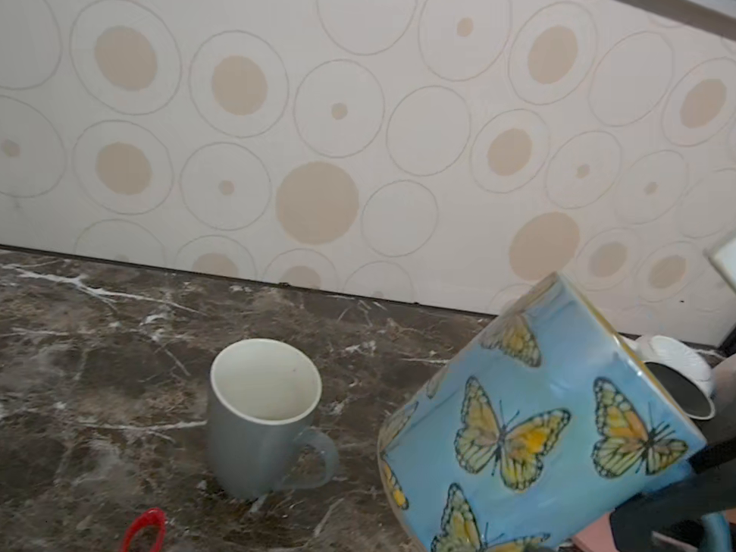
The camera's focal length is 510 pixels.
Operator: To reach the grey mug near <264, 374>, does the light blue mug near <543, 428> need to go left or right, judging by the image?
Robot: left
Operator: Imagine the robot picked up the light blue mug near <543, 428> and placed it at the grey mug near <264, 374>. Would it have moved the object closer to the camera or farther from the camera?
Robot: farther
